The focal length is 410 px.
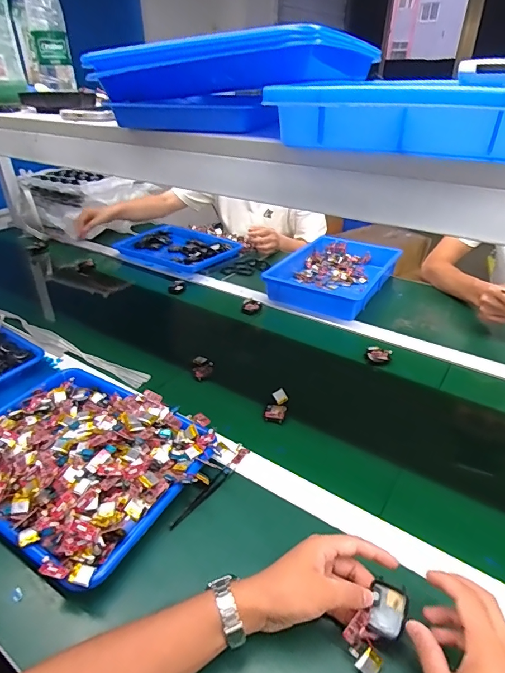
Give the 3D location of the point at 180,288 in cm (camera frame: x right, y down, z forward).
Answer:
(-18.0, -11.9, 102.9)

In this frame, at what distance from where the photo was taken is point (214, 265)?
1.092m

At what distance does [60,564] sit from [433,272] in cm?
94.9

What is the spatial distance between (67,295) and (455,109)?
4.270 ft

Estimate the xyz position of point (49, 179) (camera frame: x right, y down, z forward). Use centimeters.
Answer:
(-62.4, -48.1, 126.9)

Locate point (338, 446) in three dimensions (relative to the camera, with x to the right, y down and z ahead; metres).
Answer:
(0.125, 0.159, 0.599)

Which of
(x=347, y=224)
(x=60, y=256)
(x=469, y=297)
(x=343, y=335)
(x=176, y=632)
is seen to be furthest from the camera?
(x=347, y=224)

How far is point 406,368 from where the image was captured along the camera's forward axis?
2.502ft

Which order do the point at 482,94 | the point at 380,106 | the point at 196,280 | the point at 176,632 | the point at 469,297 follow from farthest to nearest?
the point at 196,280 → the point at 469,297 → the point at 176,632 → the point at 380,106 → the point at 482,94

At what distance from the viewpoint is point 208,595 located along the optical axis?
0.379 metres

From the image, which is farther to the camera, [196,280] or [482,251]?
[482,251]

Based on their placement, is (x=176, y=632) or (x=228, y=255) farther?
(x=228, y=255)

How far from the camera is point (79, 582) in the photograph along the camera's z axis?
0.413m

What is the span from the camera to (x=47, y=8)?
0.727 metres

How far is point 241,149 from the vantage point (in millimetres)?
402

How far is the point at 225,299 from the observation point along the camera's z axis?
3.284 ft

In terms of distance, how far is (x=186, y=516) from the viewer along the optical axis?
1.671ft

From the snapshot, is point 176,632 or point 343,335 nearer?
point 176,632

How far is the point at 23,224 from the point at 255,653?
136.2cm

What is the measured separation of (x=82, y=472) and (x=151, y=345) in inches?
43.20

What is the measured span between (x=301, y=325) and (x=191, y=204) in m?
0.678

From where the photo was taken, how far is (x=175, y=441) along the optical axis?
57.3 cm

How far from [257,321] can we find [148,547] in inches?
21.38
